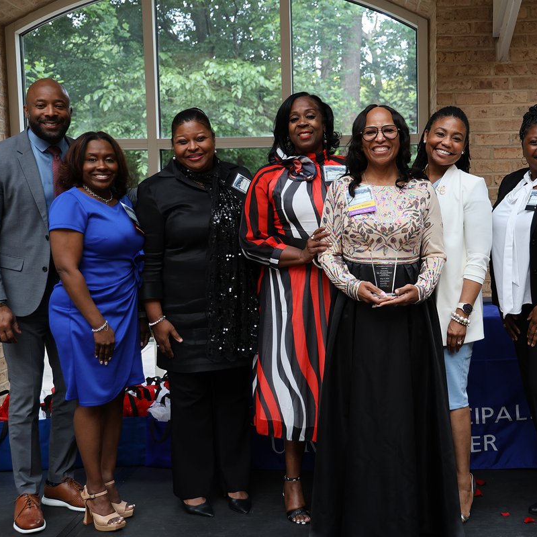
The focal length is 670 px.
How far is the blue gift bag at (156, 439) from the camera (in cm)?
365.0
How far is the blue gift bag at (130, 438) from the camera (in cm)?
367.8
